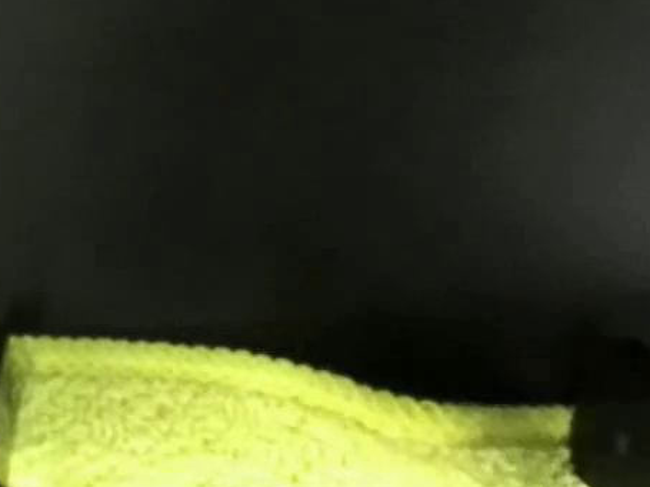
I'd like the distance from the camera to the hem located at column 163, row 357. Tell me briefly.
The z-distance from the camera to the hem located at column 163, row 357 is 159 millimetres.
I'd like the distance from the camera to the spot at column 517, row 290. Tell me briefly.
The z-distance from the camera to the spot at column 517, row 290 is 166 millimetres.
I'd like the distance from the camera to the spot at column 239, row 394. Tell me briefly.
The z-distance from the camera to the spot at column 239, row 394 is 160 millimetres.
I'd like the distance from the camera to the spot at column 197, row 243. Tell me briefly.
The z-distance from the camera to the spot at column 197, row 243 is 158 millimetres.
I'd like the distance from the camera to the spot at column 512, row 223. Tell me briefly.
The z-distance from the camera to the spot at column 512, row 223 is 163 millimetres.
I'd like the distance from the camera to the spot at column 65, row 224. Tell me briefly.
The z-distance from the camera to the spot at column 65, row 224 is 155 millimetres.
